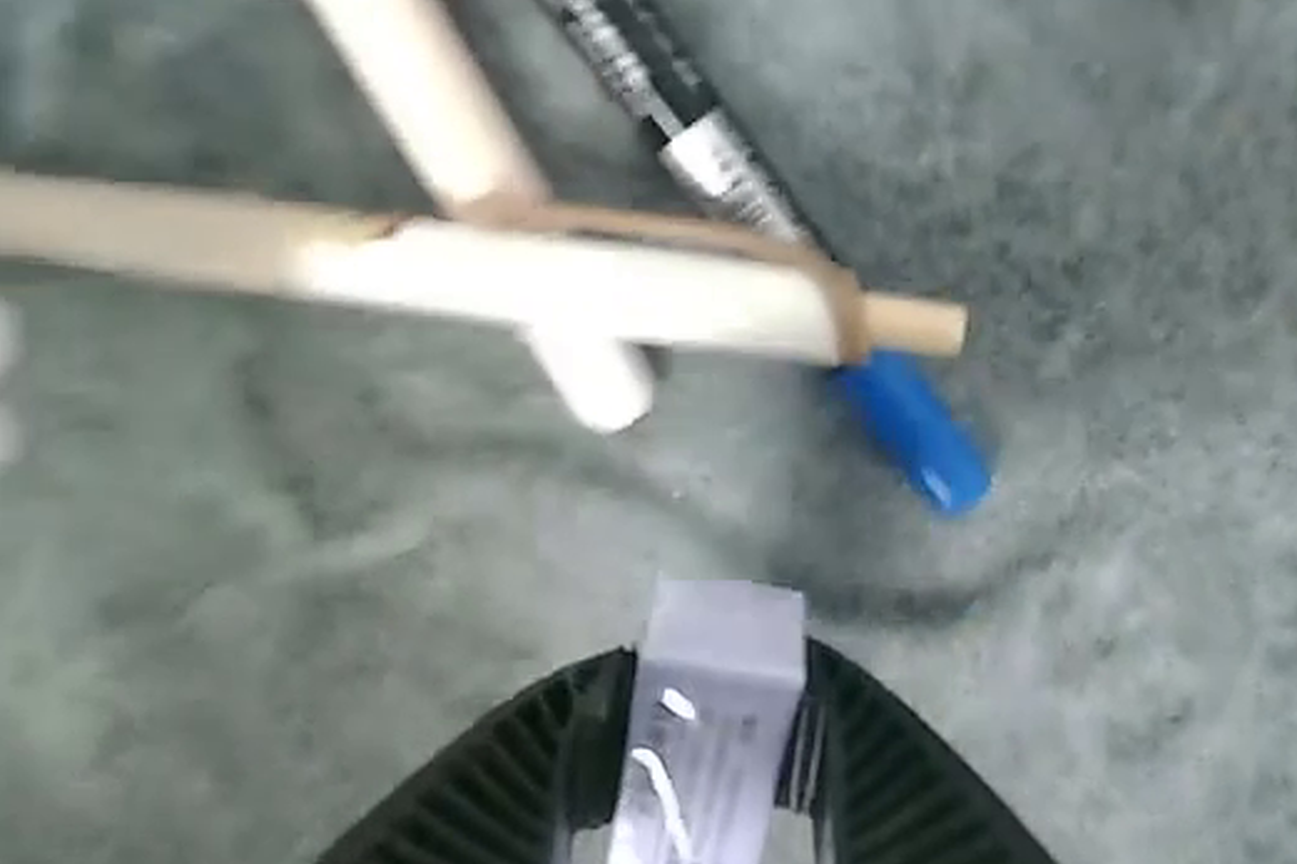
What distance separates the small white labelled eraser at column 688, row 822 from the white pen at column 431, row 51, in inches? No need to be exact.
4 inches
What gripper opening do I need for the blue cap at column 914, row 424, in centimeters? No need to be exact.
1 centimeter
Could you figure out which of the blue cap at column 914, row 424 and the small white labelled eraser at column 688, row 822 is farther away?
The blue cap
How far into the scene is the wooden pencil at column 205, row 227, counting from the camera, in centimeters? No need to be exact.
14 centimeters
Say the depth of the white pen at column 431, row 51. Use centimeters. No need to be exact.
13 centimeters
